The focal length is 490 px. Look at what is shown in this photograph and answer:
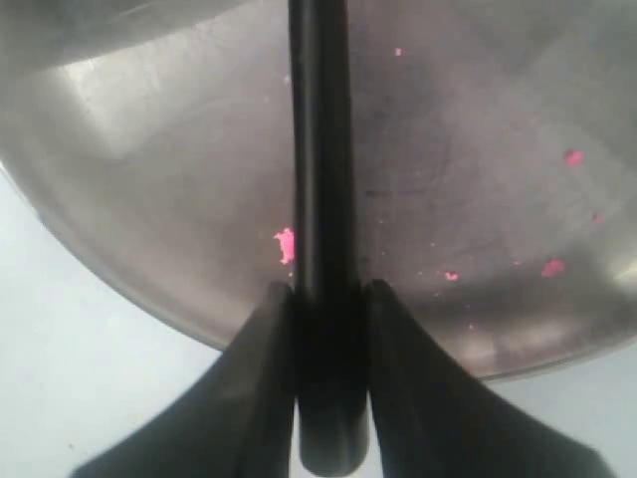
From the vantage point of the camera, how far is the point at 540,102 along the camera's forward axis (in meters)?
0.13

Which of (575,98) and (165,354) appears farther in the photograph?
(165,354)

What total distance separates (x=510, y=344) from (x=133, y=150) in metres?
0.13

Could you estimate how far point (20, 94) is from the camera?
15.1 cm

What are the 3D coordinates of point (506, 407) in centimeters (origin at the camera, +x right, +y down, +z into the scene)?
(2.7, 2.7, 7.1)

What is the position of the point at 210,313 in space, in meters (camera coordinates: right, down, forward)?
(-0.035, 0.031, 0.159)

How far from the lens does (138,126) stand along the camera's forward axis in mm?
150

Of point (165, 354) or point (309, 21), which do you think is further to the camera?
point (165, 354)

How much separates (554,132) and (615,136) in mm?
16

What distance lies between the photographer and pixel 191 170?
0.15 m

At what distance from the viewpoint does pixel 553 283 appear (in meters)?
0.14

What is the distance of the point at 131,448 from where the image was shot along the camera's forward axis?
6.5 cm

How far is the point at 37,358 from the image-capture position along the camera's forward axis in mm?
184

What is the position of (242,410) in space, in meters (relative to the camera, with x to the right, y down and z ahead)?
(-0.011, 0.029, 0.074)

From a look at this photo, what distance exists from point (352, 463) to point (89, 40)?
5.53 inches

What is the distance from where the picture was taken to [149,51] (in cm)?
14.4

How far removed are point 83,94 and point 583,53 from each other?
14.2 cm

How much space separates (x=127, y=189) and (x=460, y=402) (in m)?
0.12

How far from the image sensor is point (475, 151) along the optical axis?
139 millimetres

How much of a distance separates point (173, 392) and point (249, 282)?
5.8cm
